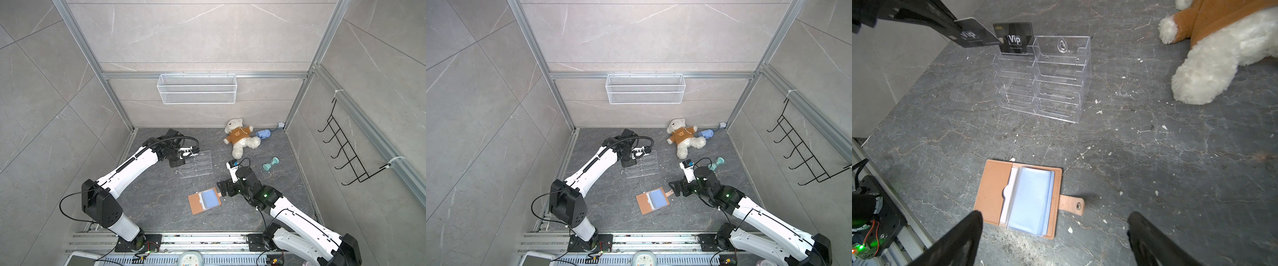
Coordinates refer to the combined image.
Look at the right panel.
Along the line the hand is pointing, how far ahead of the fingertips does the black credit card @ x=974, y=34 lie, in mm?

191 millimeters

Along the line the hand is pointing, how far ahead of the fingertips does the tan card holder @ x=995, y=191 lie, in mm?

144 millimeters

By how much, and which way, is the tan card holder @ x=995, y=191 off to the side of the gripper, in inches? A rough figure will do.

left 4 inches

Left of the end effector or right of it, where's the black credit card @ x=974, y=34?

left

